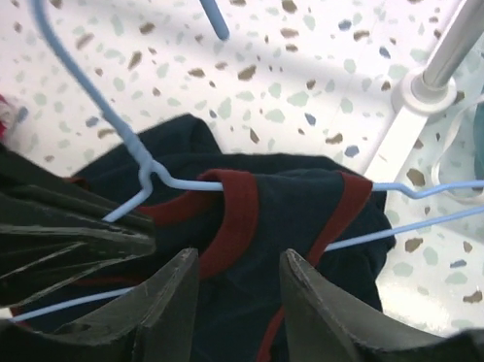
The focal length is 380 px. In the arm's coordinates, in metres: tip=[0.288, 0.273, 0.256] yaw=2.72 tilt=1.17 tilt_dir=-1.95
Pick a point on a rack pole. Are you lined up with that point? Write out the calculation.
Rack pole: pixel (452, 51)
Where the gripper would land if lowered straight down: (262, 300)
Offset right in the image ≈ 0.168 m
Offset up in the image ≈ 0.198 m
Image right, in the arm's axes = (cos(yaw), sin(yaw)) = (cos(2.72), sin(2.72)) = (-0.912, 0.409)
Image up, in the arm's axes = (-sin(yaw), cos(yaw)) = (-0.409, -0.912)
Move = offset right × image right + offset up × image up = 0.168 × (-0.912, 0.409) + 0.198 × (-0.409, -0.912) = (-0.234, -0.112) m
Goal = tip + move = (0.288, 0.273) + (-0.234, -0.112) = (0.054, 0.161) m
Length of the move = √((-0.234)² + (-0.112)²) = 0.259 m
Lined up (within 0.02 m)? 0.259 ≥ 0.02, so no
